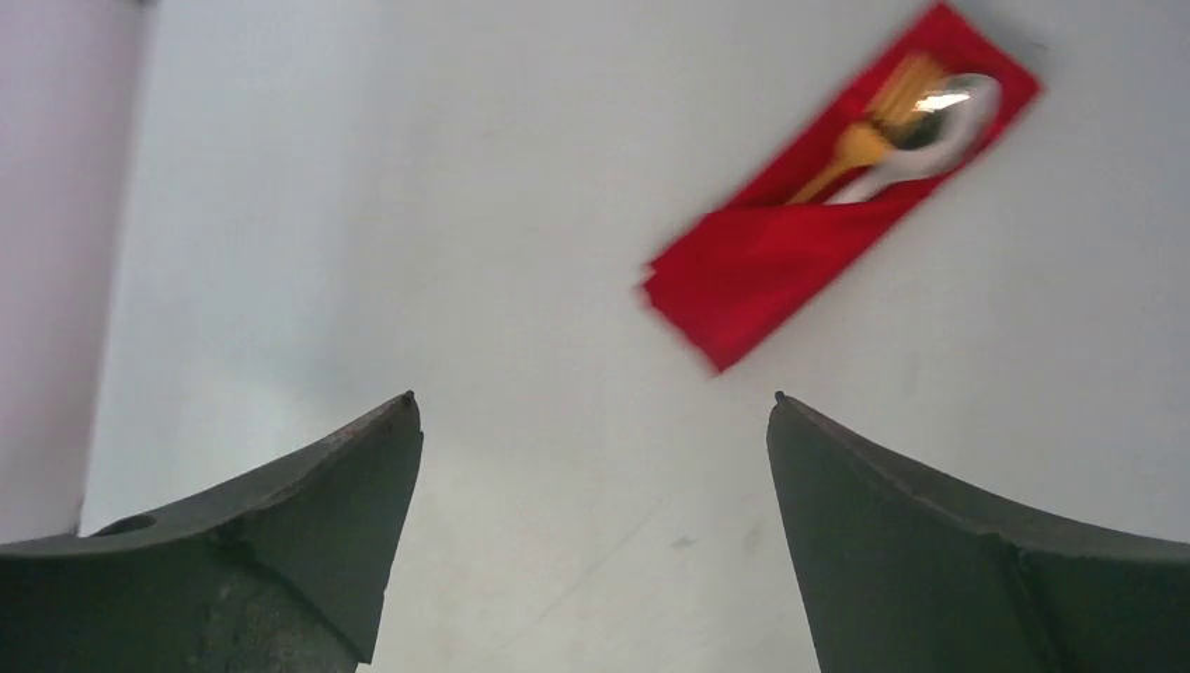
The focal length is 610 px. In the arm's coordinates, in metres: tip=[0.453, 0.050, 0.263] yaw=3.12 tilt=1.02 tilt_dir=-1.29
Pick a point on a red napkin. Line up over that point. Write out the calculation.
Red napkin: pixel (766, 251)
Where the gripper would land: (778, 385)
Offset right in the image ≈ -0.001 m
Offset up in the image ≈ 0.081 m
Image right, in the arm's axes = (cos(yaw), sin(yaw)) = (cos(3.12), sin(3.12)) = (-1.000, 0.022)
Image up, in the arm's axes = (-sin(yaw), cos(yaw)) = (-0.022, -1.000)
Move = offset right * image right + offset up * image up = -0.001 * (-1.000, 0.022) + 0.081 * (-0.022, -1.000) = (-0.001, -0.081) m
Goal = tip + move = (0.453, 0.050) + (-0.001, -0.081) = (0.452, -0.031) m
Distance to move = sqrt((-0.001)^2 + (-0.081)^2) = 0.081 m
Lined up before moving (within 0.02 m)? 0.081 >= 0.02, so no
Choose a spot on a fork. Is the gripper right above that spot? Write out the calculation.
Fork: pixel (869, 136)
Where the gripper would land: (778, 385)
Offset right in the image ≈ 0.058 m
Offset up in the image ≈ 0.146 m
Image right, in the arm's axes = (cos(yaw), sin(yaw)) = (cos(3.12), sin(3.12)) = (-1.000, 0.022)
Image up, in the arm's axes = (-sin(yaw), cos(yaw)) = (-0.022, -1.000)
Move = offset right * image right + offset up * image up = 0.058 * (-1.000, 0.022) + 0.146 * (-0.022, -1.000) = (-0.061, -0.145) m
Goal = tip + move = (0.453, 0.050) + (-0.061, -0.145) = (0.392, -0.095) m
Distance to move = sqrt((-0.061)^2 + (-0.145)^2) = 0.157 m
Lined up (within 0.02 m)? 0.157 >= 0.02, so no
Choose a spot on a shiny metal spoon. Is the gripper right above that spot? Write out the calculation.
Shiny metal spoon: pixel (960, 105)
Where the gripper would land: (778, 385)
Offset right in the image ≈ 0.105 m
Offset up in the image ≈ 0.157 m
Image right, in the arm's axes = (cos(yaw), sin(yaw)) = (cos(3.12), sin(3.12)) = (-1.000, 0.022)
Image up, in the arm's axes = (-sin(yaw), cos(yaw)) = (-0.022, -1.000)
Move = offset right * image right + offset up * image up = 0.105 * (-1.000, 0.022) + 0.157 * (-0.022, -1.000) = (-0.108, -0.155) m
Goal = tip + move = (0.453, 0.050) + (-0.108, -0.155) = (0.345, -0.105) m
Distance to move = sqrt((-0.108)^2 + (-0.155)^2) = 0.189 m
Lined up (within 0.02 m)? 0.189 >= 0.02, so no
